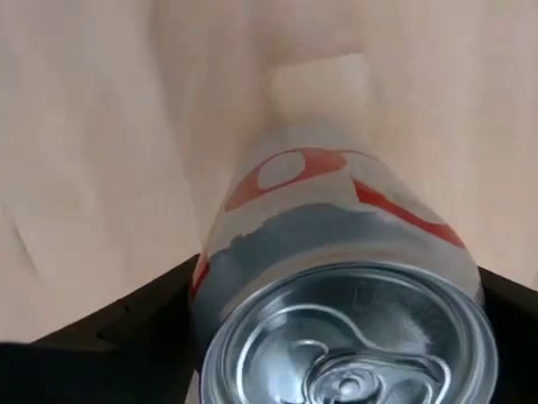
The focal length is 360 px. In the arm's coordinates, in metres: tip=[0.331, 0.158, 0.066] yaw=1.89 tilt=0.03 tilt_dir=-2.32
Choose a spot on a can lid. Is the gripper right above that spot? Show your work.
Can lid: pixel (364, 332)
Going straight down, the gripper lands at: (329, 265)
Error right in the image ≈ 0.003 m
Error up in the image ≈ 0.007 m (as if seen from straight overhead; perspective puts the point's pixel below the landing spot)
Image right, in the arm's axes = (cos(yaw), sin(yaw)) = (cos(1.89), sin(1.89)) = (-0.314, 0.949)
Image up, in the arm's axes = (-sin(yaw), cos(yaw)) = (-0.949, -0.314)
Move = error right × image right + error up × image up = 0.003 × (-0.314, 0.949) + 0.007 × (-0.949, -0.314) = (-0.008, 0.001) m
Goal = tip + move = (0.331, 0.158) + (-0.008, 0.001) = (0.323, 0.159) m
Length of the move = √((-0.008)² + 0.001²) = 0.008 m
Lined up (within 0.02 m)? 0.008 < 0.02, so yes
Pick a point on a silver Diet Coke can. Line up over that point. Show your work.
Silver Diet Coke can: pixel (339, 318)
Going straight down, the gripper lands at: (329, 265)
Error right in the image ≈ -0.002 m
Error up in the image ≈ 0.010 m (as if seen from straight overhead; perspective puts the point's pixel below the landing spot)
Image right, in the arm's axes = (cos(yaw), sin(yaw)) = (cos(1.89), sin(1.89)) = (-0.314, 0.949)
Image up, in the arm's axes = (-sin(yaw), cos(yaw)) = (-0.949, -0.314)
Move = error right × image right + error up × image up = -0.002 × (-0.314, 0.949) + 0.010 × (-0.949, -0.314) = (-0.009, -0.005) m
Goal = tip + move = (0.331, 0.158) + (-0.009, -0.005) = (0.322, 0.153) m
Length of the move = √((-0.009)² + (-0.005)²) = 0.010 m
Lined up before the move (within 0.02 m)? 0.010 < 0.02, so yes
